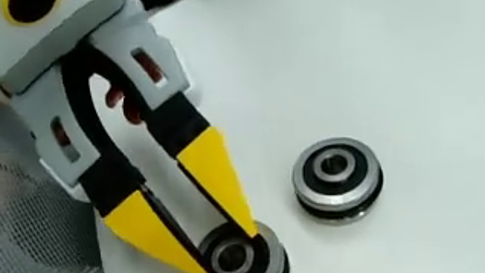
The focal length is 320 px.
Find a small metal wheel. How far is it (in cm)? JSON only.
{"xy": [339, 177], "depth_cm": 14.4}
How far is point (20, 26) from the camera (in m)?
0.099
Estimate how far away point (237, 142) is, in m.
0.211
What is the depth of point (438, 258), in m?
0.123
